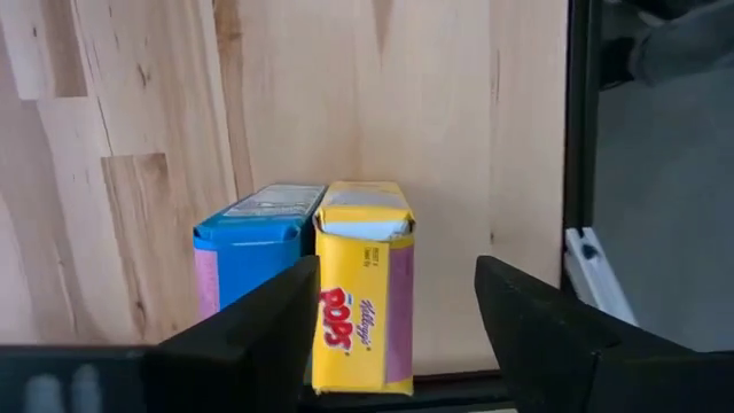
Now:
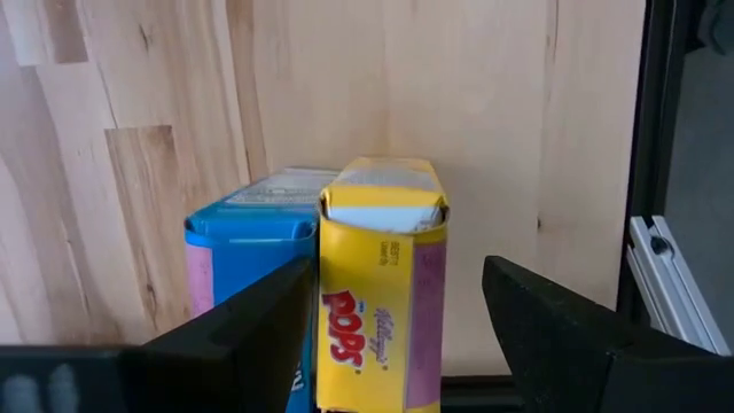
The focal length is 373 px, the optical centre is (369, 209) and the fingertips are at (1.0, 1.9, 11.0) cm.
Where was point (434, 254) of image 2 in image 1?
[405, 256]
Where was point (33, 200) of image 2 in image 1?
[26, 224]
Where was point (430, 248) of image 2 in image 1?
[402, 252]
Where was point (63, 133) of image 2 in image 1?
[60, 161]
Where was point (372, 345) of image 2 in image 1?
[358, 331]
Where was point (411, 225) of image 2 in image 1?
[386, 234]
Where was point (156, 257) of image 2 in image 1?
[147, 274]
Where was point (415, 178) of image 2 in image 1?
[387, 198]
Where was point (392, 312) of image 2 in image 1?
[374, 303]
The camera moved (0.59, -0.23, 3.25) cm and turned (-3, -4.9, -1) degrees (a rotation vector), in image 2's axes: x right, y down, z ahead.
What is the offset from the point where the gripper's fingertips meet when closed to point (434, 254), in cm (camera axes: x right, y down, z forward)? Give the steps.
In image 1: (405, 256)
Lens distortion: small
Without the rotation = (405, 256) rotated by (3, 4.9, 1) degrees = (437, 238)
Shift in y = 238 - 254 = -16 px
Pixels from centre = 238 - 209 = 29 px
Depth = (focal length · move down - pixels from centre · move ahead) / shift = (373 · (-0.23) - 29 · 3.25) / (-16) = (-85.79 - 94.25) / (-16) = -180.04 / (-16) = 11.3 cm
Right of the camera = (x - centre x) · depth / focal length = (434 - 369) · 11.3 / 373 = 2.0 cm
Down from the camera = (y - centre y) · depth / focal length = (254 - 209) · 11.3 / 373 = 1.4 cm
From the fingertips = (right, down, depth) - fingertips = (2.0, 1.4, 11.3) - (1.0, 1.9, 11.0) = (1.0, -0.5, 0.3) cm
If I closed now, would that point be between the fingertips? yes
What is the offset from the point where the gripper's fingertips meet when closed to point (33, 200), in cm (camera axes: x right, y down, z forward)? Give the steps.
In image 1: (26, 224)
Lens distortion: small
Without the rotation = (26, 224) rotated by (3, 4.9, 1) degrees = (81, 199)
Shift in x = 81 - 33 = 48 px
Pixels from centre = 81 - 369 = -288 px
Depth = (focal length · move right - pixels from centre · move ahead) / shift = (373 · 0.59 - (-288) · 3.25) / 48 = (220.07 - (-936)) / 48 = 1156.07 / 48 = 24.1 cm
Right of the camera ≈ -22.0 cm
Down from the camera ≈ -0.6 cm
From the fingertips = (right, down, depth) - fingertips = (-22.0, -0.6, 24.1) - (1.0, 1.9, 11.0) = (-23.0, -2.5, 13.1) cm
If I closed now, would that point be between the fingertips? no
